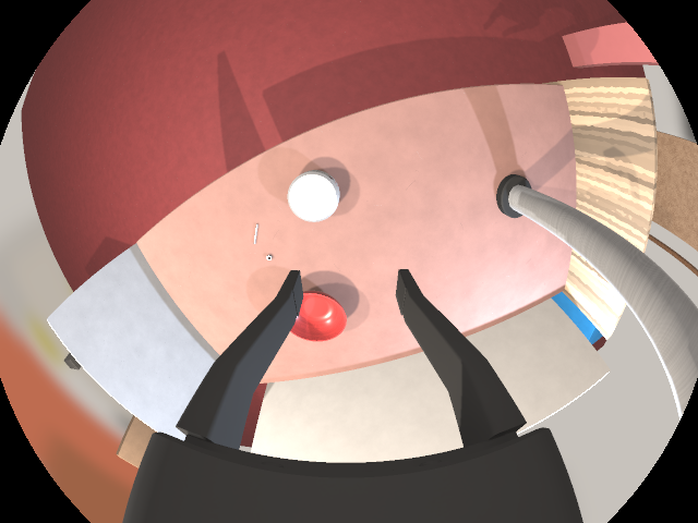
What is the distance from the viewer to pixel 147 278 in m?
0.548

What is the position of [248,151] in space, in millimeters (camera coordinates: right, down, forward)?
(-580, -630, 1124)

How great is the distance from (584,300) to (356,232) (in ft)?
2.264

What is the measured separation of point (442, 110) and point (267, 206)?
0.356m

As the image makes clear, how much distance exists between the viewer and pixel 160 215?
1.275m

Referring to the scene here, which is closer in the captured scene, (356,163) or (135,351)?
(356,163)

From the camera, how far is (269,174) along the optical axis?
36.6 cm

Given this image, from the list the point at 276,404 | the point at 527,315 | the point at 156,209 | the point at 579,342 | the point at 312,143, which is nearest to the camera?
the point at 312,143

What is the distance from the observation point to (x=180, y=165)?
1121 mm

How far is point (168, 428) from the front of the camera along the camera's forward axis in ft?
1.309

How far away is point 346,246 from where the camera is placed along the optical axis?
0.433m

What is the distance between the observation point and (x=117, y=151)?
98.7 cm

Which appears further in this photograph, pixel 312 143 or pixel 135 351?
pixel 135 351

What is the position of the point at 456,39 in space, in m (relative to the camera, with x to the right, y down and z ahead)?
(0.625, -1.291, 0.771)

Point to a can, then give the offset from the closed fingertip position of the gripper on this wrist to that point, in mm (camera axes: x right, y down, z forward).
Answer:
(313, 195), offset (-57, -118, 215)

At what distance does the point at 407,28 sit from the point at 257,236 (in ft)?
4.554

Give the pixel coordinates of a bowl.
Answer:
[320,317]

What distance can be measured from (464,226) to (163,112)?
180.4 cm

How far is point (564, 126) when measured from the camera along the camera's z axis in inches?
11.23
